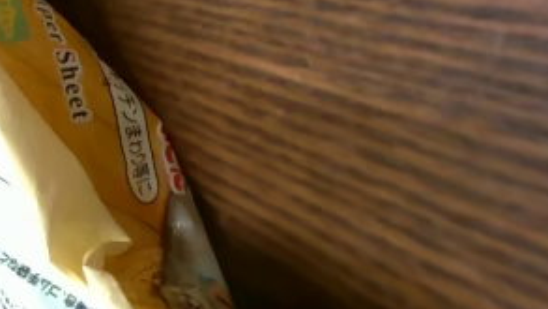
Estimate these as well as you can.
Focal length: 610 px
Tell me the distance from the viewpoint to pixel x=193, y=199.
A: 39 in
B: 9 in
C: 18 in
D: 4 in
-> D
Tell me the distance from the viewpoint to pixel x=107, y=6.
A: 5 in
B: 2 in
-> A
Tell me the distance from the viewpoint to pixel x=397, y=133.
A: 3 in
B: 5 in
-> A
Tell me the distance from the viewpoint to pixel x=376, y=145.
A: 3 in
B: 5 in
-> A
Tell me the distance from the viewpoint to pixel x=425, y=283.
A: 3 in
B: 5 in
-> A
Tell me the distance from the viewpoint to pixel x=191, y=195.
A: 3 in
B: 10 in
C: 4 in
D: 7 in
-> C
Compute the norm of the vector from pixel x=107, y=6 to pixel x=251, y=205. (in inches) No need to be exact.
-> 2 in
